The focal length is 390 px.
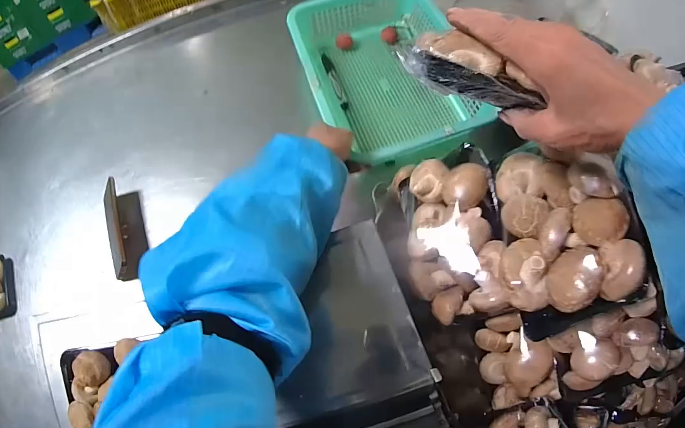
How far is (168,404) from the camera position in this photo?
16.4cm

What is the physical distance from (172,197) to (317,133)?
325 millimetres

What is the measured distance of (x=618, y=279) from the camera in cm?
23.2

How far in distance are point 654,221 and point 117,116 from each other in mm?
815

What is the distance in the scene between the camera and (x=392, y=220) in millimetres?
528

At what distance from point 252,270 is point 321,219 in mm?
126

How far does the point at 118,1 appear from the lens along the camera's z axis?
116.1 centimetres

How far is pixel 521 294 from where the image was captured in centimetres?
29.6

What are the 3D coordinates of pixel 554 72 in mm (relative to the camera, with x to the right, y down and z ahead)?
(125, -81, 191)

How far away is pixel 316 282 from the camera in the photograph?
0.452m

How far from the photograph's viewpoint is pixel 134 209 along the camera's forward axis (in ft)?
1.971

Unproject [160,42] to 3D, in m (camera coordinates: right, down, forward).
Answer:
(-0.396, -0.345, 0.689)

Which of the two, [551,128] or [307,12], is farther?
[307,12]

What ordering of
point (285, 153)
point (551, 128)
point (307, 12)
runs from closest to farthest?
point (551, 128)
point (285, 153)
point (307, 12)

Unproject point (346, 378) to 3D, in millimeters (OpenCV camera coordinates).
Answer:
(2, 182, 397)

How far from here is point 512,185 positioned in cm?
34.4

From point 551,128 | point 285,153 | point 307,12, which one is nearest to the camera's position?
point 551,128

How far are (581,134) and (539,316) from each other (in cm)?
18.1

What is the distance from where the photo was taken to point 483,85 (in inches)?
9.02

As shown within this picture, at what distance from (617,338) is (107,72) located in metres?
0.926

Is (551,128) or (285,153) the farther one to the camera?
(285,153)

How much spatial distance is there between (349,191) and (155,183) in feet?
1.143
